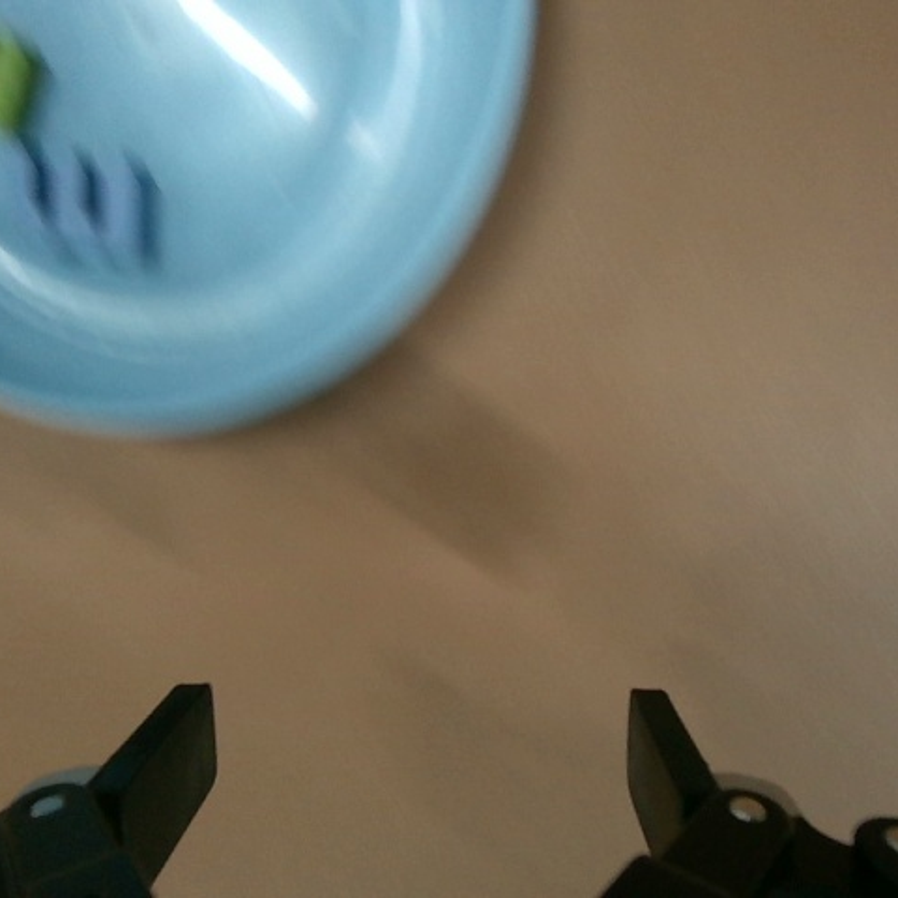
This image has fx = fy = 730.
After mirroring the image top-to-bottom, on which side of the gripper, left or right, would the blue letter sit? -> left
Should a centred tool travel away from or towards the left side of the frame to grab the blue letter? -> towards
